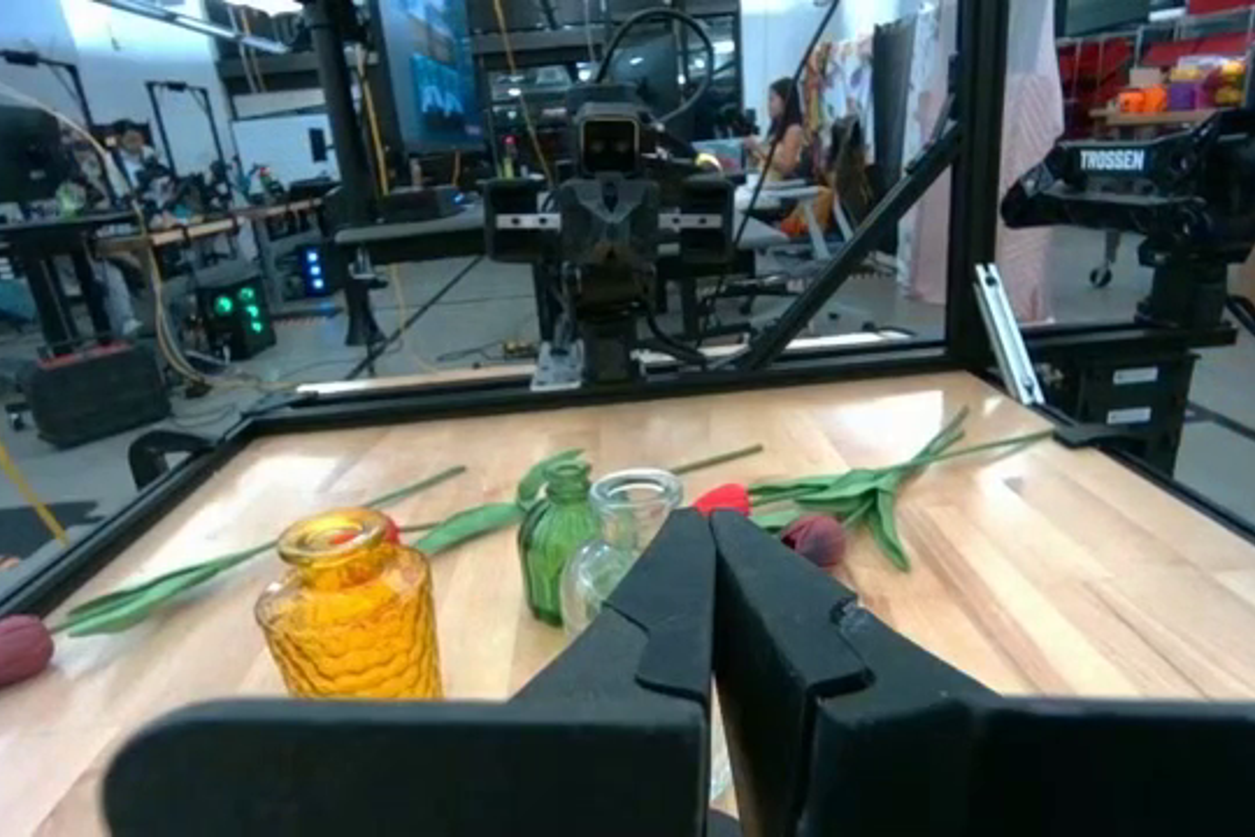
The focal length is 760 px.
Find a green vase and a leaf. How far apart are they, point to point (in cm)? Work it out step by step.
Green vase: pixel (563, 524), depth ≈ 40.4 cm
Leaf: pixel (470, 524), depth ≈ 51.1 cm
Offset in the image plane ≈ 7.5 cm
Depth offset = 51.1 - 40.4 = 10.7 cm
Straight-line distance = sqrt(offset in the image plane^2 + depth offset^2) = sqrt(7.5^2 + 10.7^2) = 13.1 cm
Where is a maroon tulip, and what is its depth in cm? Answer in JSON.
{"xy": [5, 654], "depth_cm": 39.2}
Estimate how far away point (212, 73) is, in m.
5.17
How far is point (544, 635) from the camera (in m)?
0.41
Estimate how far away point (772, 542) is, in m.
0.09
